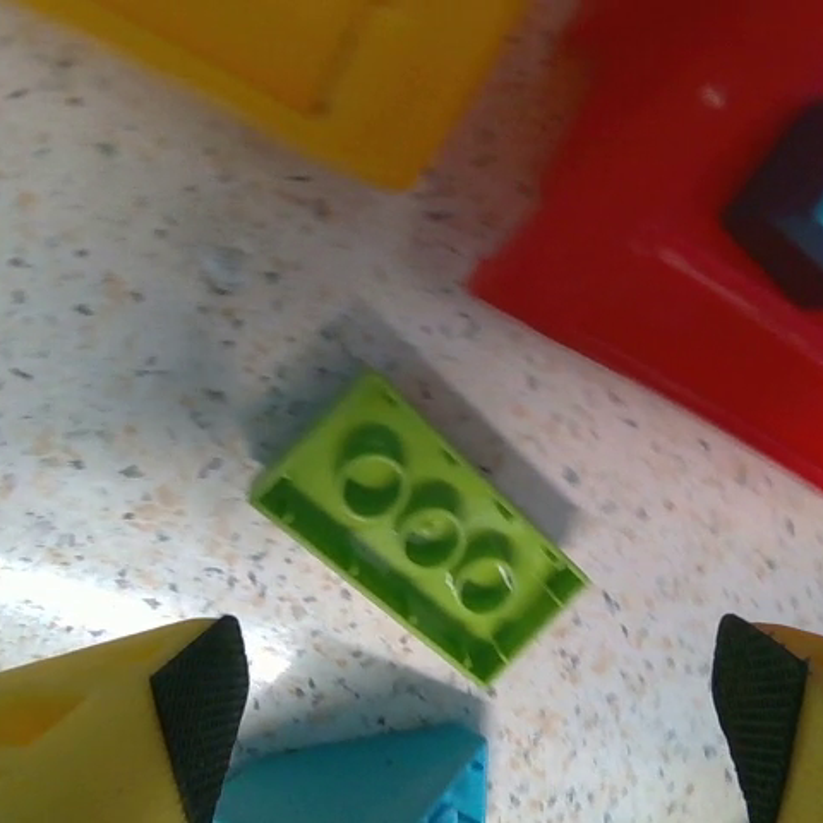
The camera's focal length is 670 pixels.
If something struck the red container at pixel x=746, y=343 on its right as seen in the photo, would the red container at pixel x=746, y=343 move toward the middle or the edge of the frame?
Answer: the middle
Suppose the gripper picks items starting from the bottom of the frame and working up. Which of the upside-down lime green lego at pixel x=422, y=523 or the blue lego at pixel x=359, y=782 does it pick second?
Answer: the upside-down lime green lego
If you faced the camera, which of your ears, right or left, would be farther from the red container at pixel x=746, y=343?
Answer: right
